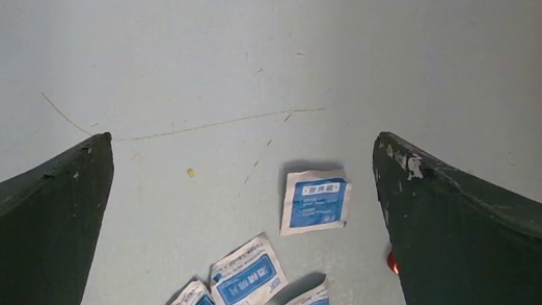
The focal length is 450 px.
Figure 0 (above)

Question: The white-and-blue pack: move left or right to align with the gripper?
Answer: Left

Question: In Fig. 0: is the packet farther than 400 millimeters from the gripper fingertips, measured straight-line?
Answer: No

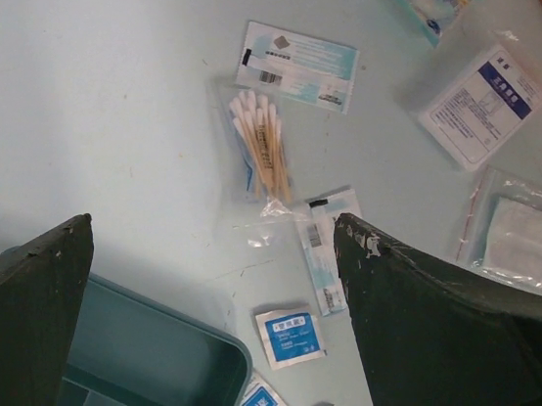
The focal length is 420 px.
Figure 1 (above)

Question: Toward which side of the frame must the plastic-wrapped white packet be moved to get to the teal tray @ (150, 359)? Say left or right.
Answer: Left

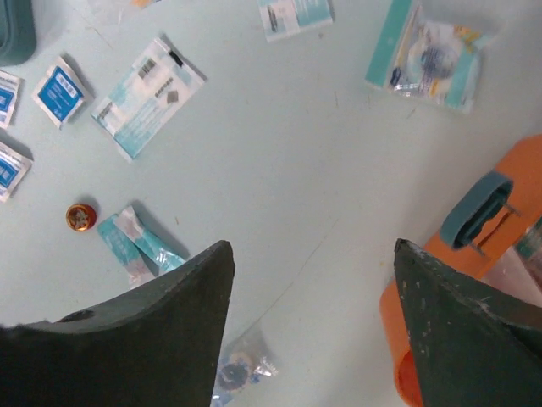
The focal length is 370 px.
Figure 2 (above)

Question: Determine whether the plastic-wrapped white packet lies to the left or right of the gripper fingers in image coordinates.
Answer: Left

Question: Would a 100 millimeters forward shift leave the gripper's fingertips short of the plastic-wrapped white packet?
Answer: Yes

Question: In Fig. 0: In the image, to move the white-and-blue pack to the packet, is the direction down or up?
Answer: Down

